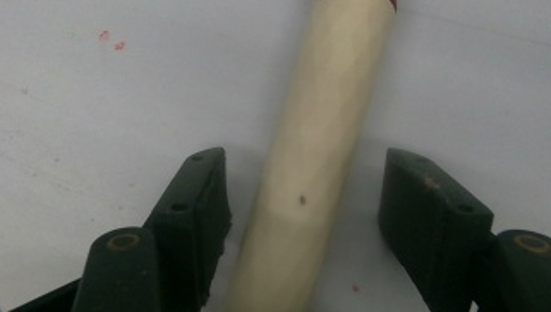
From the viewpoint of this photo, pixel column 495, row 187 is 11.2 cm away.
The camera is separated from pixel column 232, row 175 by 11.2 cm.
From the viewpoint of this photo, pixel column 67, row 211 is 10.9 cm away.
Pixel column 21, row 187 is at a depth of 11.0 cm.
